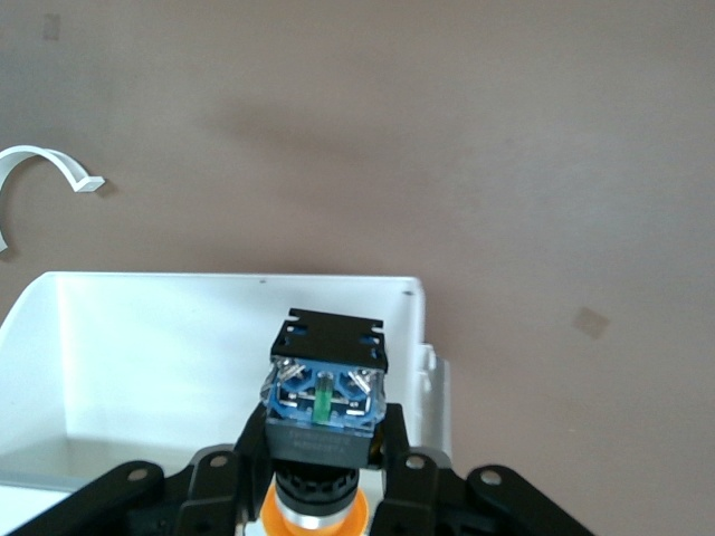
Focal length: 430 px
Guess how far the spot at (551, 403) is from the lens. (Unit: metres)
around 0.449 m

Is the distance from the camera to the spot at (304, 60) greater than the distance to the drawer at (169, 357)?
yes

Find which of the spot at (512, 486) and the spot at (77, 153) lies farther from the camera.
the spot at (77, 153)

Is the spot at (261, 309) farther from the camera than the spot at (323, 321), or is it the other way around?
the spot at (261, 309)

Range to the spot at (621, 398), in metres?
around 0.435 m

